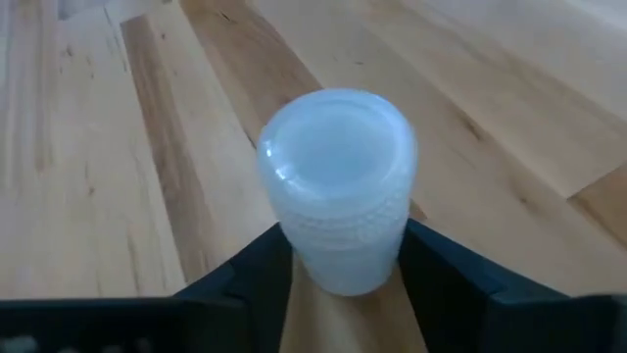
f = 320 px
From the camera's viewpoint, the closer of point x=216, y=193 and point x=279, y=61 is point x=216, y=193.
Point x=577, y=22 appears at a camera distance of 6 in.
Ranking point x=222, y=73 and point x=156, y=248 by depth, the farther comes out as point x=222, y=73.
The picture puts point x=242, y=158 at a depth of 6 in.
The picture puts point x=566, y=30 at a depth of 6 in.
